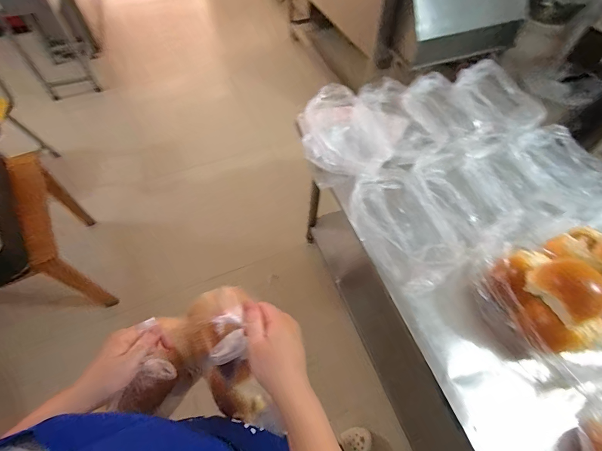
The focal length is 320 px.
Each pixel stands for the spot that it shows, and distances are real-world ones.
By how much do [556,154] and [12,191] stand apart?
6.501ft

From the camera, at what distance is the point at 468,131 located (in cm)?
100.1

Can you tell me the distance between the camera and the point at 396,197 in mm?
893

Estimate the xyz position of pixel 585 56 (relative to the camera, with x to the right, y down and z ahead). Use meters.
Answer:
(1.583, -0.940, 1.733)

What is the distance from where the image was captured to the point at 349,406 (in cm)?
136.8

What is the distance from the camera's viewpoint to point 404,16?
161.5 cm

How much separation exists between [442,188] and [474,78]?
0.569 meters

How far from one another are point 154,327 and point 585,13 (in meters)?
2.471

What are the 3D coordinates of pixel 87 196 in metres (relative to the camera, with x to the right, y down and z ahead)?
(-1.296, -0.178, 1.934)

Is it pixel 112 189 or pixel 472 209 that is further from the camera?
pixel 112 189

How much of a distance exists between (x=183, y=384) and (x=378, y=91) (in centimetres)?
107.1

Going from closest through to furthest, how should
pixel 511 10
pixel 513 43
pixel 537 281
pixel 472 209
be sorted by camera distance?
pixel 537 281
pixel 472 209
pixel 511 10
pixel 513 43

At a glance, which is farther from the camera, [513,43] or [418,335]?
[513,43]

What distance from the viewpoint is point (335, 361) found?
1415 mm

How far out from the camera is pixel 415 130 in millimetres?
990

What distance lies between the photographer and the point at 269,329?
37.9 cm

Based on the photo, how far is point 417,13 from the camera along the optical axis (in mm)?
1566

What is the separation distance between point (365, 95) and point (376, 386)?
1.181 m

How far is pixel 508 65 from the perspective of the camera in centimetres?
199.6

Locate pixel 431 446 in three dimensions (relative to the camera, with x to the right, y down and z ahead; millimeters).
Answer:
(499, 843, 1188)

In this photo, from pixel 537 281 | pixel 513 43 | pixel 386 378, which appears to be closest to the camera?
pixel 537 281

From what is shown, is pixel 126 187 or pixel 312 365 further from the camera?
pixel 126 187

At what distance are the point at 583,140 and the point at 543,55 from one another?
22.41 inches
